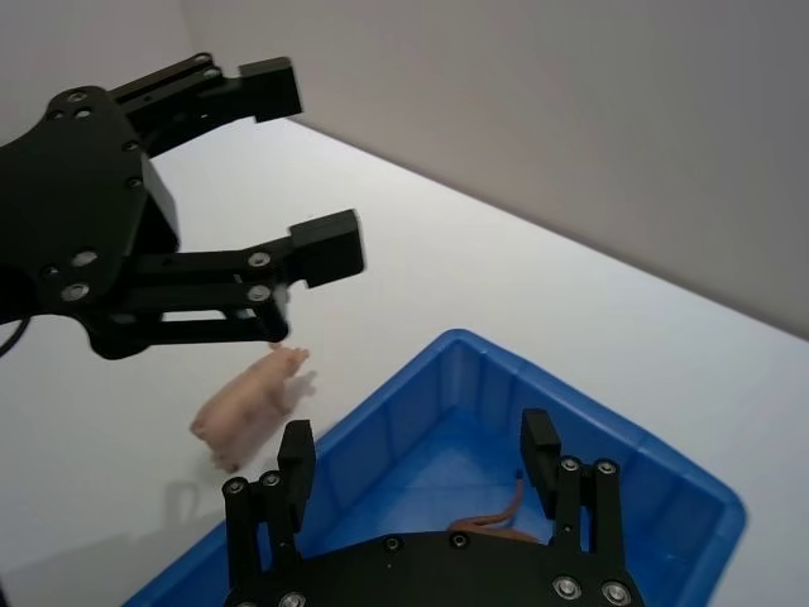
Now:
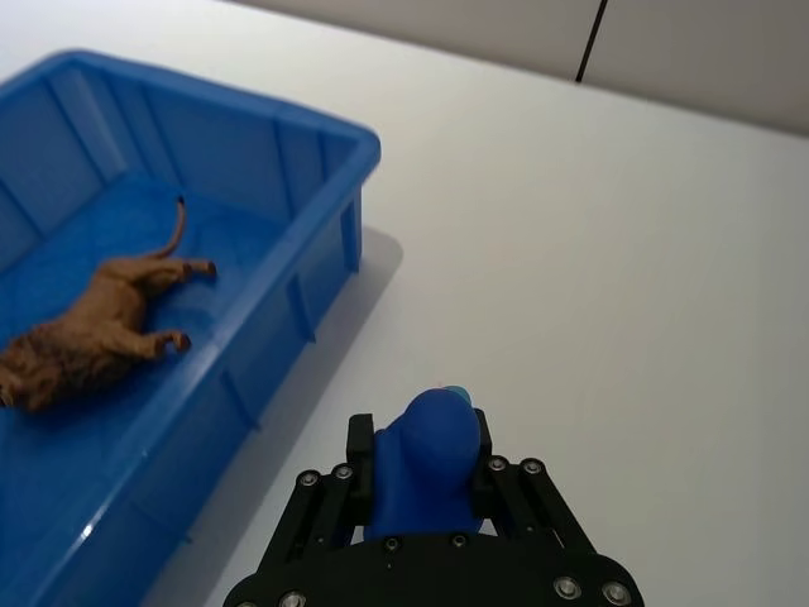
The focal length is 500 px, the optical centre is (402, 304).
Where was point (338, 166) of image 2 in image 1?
[687, 504]
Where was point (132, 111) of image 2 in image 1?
[491, 383]
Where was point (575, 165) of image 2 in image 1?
out of view
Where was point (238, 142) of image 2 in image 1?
[586, 443]
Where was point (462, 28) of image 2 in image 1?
[769, 298]
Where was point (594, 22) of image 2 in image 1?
out of view
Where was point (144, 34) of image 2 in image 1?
[462, 251]
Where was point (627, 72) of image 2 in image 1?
out of view
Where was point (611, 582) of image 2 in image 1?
on the gripper
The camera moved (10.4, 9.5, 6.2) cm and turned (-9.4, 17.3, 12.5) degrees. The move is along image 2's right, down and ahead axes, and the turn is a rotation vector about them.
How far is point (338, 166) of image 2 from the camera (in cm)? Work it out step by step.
In image 1: (687, 504)
Lens distortion: small
Corrected for the turn = (687, 504) rotated by (9.4, -17.3, -12.5) degrees = (527, 356)
Shift in y = 356 − 166 = 190 px
Pixels from centre = 356 − 304 = 52 px
Depth = (focal length × move down − pixels from centre × move ahead) ÷ shift = (500 × 9.5 − 52 × 6.2) ÷ 190 = (4750 − 322.4) ÷ 190 = 4427.6 ÷ 190 = 23.3 cm
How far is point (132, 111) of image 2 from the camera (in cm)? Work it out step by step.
In image 1: (491, 383)
Lens distortion: small
Corrected for the turn = (491, 383) rotated by (9.4, -17.3, -12.5) degrees = (345, 296)
Shift in x = 345 − 132 = 213 px
Pixels from centre = 345 − 402 = -57 px
Depth = (focal length × move right − pixels from centre × move ahead) ÷ shift = (500 × 10.4 − (-57) × 6.2) ÷ 213 = (5200 − (-353.4)) ÷ 213 = 5553.4 ÷ 213 = 26.1 cm
